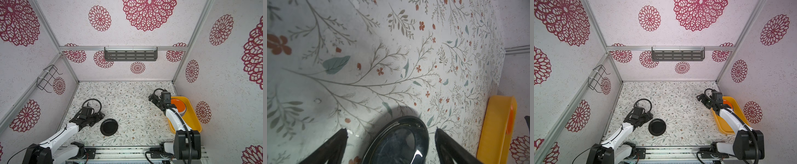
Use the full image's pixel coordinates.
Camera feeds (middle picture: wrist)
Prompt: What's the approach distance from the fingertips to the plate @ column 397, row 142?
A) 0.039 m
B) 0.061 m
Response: A

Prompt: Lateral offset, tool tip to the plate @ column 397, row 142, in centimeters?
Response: 1.4 cm right.

